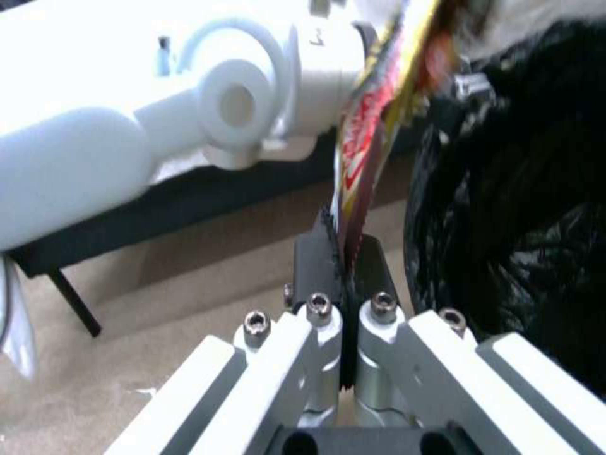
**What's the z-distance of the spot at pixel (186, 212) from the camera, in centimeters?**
68.6 centimeters

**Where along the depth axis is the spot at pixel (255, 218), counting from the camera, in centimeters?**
101.3 centimeters

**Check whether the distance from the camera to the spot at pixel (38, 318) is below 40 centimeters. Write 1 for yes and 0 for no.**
0

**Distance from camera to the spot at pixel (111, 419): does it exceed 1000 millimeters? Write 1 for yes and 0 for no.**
0

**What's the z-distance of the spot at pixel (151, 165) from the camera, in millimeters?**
253 millimeters

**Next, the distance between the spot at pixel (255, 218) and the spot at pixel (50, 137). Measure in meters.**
0.792 meters

